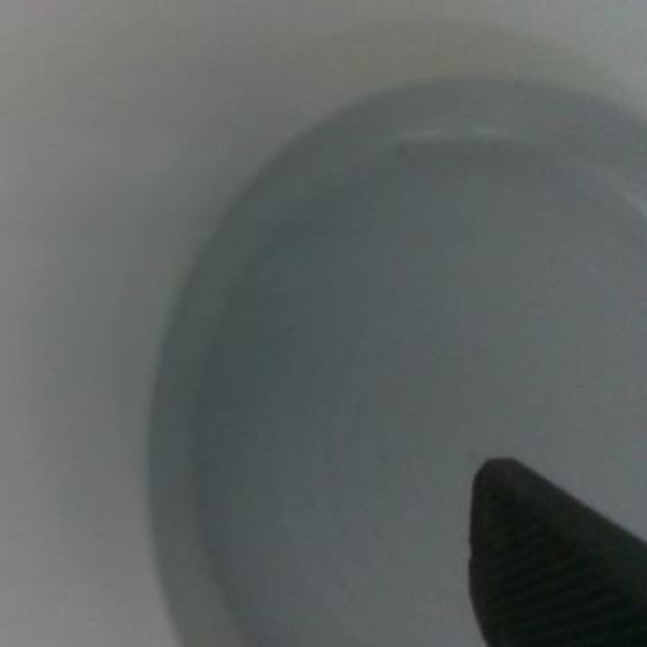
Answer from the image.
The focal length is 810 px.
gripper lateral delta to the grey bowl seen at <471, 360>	0.067m to the right
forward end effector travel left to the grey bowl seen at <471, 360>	0.096m
